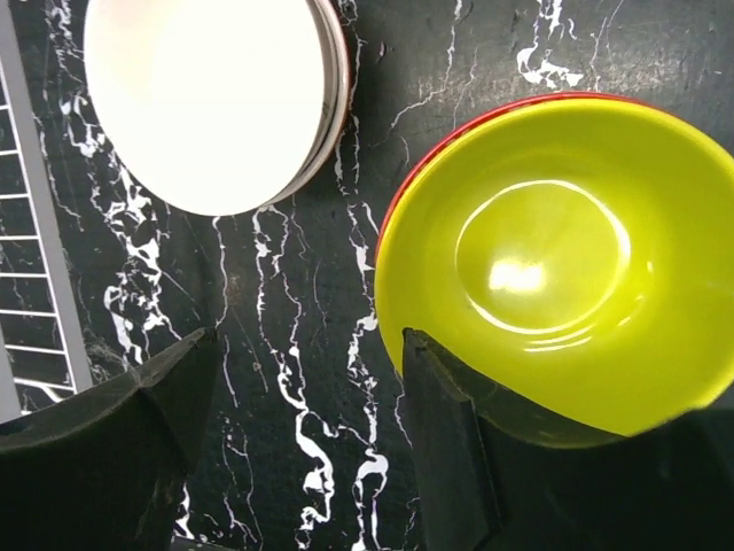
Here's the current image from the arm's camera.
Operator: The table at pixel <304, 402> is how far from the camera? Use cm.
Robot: 33.0 cm
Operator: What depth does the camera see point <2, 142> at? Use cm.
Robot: 34.8 cm
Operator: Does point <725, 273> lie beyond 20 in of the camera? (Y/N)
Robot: N
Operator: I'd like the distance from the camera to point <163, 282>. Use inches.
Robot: 13.3 in
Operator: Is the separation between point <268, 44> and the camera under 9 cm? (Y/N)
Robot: N
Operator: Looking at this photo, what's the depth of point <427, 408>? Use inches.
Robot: 4.3 in
